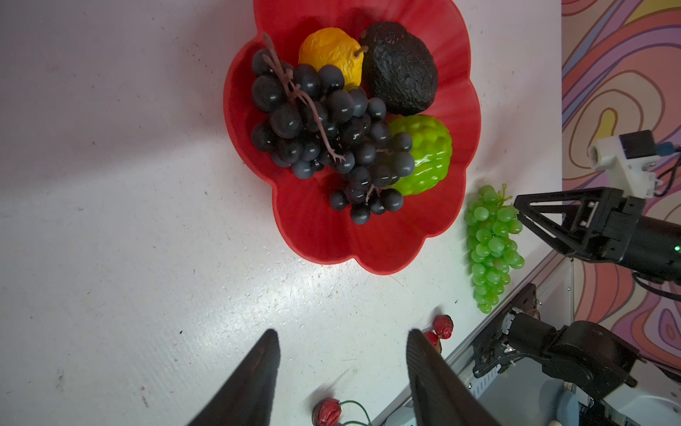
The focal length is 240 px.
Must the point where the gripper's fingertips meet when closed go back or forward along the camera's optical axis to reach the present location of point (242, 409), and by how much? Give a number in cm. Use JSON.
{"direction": "back", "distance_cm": 3.2}

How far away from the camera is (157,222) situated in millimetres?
173

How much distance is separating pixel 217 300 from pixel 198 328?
2.4 cm

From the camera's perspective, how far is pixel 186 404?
7.76 inches

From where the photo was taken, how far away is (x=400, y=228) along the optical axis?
0.823ft

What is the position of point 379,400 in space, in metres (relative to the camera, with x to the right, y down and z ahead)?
(0.049, 0.233, 0.310)

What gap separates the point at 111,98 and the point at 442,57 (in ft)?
0.92

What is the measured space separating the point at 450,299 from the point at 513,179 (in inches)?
8.73

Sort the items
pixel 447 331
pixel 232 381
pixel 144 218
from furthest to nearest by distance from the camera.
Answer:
pixel 447 331 > pixel 144 218 > pixel 232 381

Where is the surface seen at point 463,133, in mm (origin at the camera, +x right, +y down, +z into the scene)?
(136, -80, 268)

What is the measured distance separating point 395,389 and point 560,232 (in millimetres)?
277

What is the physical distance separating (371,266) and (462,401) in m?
0.15

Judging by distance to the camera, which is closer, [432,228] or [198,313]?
[198,313]

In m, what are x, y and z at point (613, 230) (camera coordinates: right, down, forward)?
(0.284, 0.020, 0.249)

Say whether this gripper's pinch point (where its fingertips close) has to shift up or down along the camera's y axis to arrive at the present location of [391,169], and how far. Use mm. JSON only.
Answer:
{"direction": "up", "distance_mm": 80}

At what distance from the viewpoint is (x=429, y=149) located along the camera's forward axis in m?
0.20

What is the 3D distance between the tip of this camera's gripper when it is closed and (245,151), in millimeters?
119

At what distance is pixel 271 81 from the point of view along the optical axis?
133mm

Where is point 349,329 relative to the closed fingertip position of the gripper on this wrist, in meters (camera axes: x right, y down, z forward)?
(0.009, 0.077, 0.178)

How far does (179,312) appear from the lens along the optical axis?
0.611 feet

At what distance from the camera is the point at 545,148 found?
0.45m

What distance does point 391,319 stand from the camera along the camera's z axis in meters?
0.30

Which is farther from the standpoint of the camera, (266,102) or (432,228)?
(432,228)

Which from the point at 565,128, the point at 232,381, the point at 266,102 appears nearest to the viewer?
the point at 232,381

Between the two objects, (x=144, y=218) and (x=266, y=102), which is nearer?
(x=266, y=102)

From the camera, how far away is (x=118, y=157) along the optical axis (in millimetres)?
158

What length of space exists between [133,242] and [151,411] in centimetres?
12.6
